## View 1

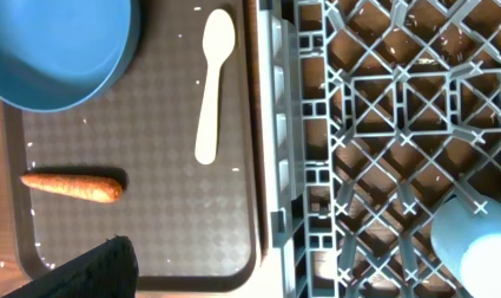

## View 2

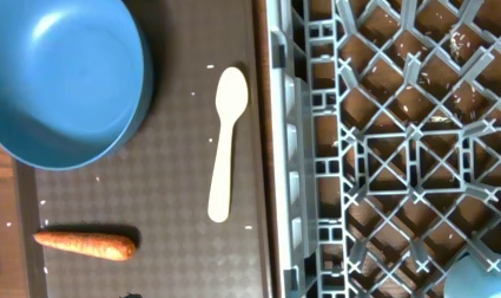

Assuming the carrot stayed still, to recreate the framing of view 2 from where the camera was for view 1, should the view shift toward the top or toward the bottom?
toward the top
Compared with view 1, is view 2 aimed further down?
no
